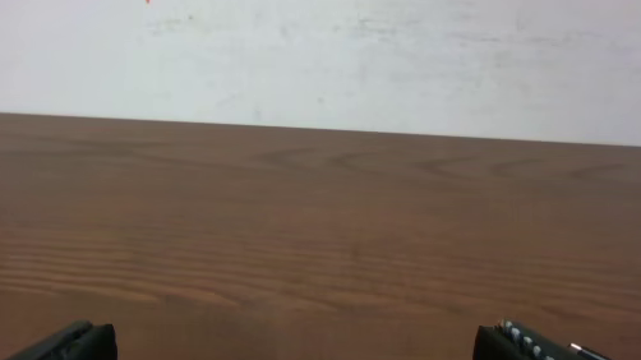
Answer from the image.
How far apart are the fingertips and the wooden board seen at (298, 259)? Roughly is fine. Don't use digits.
twenty-seven centimetres
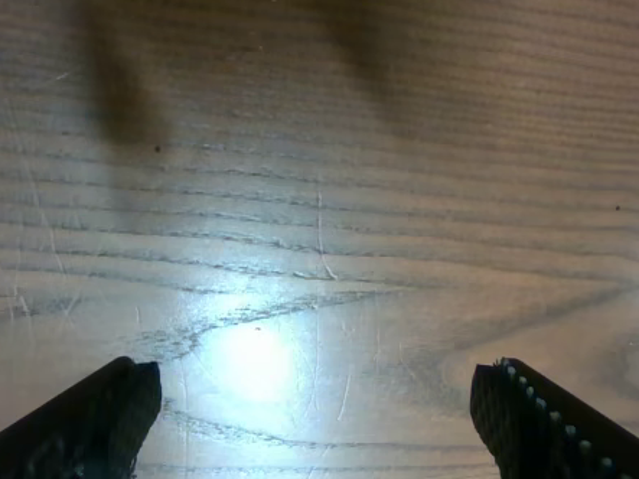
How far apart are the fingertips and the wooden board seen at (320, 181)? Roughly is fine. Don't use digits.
seven centimetres
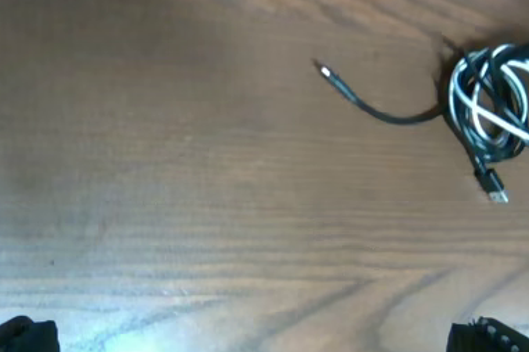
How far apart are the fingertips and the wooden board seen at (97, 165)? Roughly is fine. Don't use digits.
eighteen centimetres
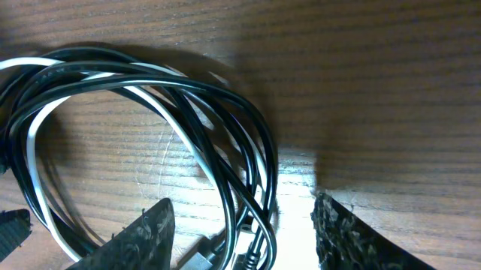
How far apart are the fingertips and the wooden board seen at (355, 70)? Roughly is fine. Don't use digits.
seven centimetres
